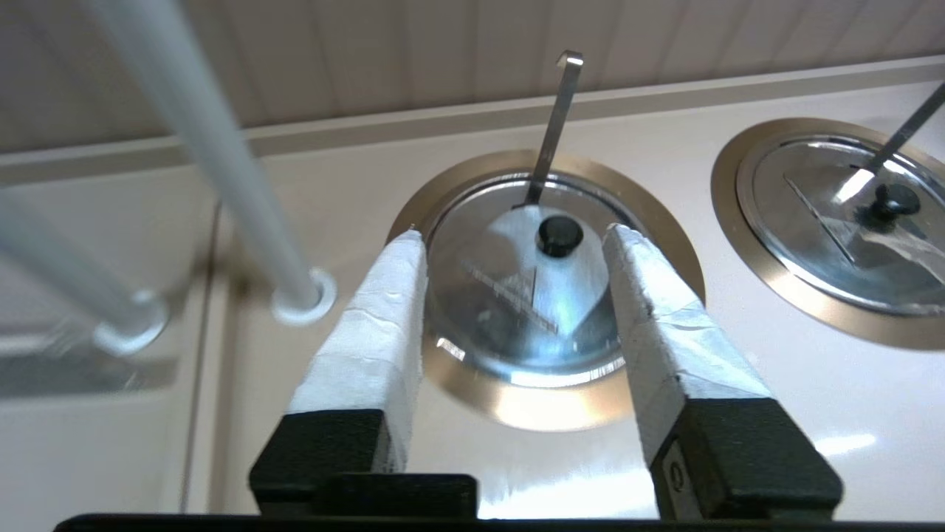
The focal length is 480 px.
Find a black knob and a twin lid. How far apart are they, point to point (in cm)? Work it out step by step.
Black knob: pixel (558, 236), depth ~ 46.6 cm
Twin lid: pixel (812, 229), depth ~ 49.5 cm
Offset in the image plane ~ 27.1 cm
Depth offset = 49.5 - 46.6 = 2.9 cm
Total distance = sqrt(offset in the image plane**2 + depth offset**2) = sqrt(27.1**2 + 2.9**2) = 27.3 cm
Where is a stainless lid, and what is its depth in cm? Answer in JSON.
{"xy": [517, 310], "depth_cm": 44.8}
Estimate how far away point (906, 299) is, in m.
0.447
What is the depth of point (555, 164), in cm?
54.7
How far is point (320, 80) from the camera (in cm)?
52.9
